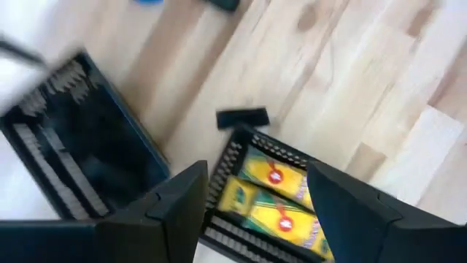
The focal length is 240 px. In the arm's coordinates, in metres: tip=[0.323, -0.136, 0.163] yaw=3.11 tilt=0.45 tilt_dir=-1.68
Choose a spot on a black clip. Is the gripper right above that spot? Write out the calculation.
Black clip: at (242, 116)
Where the gripper would land: (240, 164)
Error right in the picture ≈ 0.002 m
Error up in the picture ≈ 0.050 m
Picture right, in the arm's axes = (cos(yaw), sin(yaw)) = (cos(3.11), sin(3.11)) = (-1.000, 0.032)
Picture up, in the arm's axes = (-sin(yaw), cos(yaw)) = (-0.032, -1.000)
Move = error right × picture right + error up × picture up = 0.002 × (-1.000, 0.032) + 0.050 × (-0.032, -1.000) = (-0.004, -0.050) m
New position = tip + move = (0.323, -0.136) + (-0.004, -0.050) = (0.319, -0.186) m
Length of the move = √((-0.004)² + (-0.050)²) = 0.050 m
Lined up (within 0.02 m)? 0.050 ≥ 0.02, so no
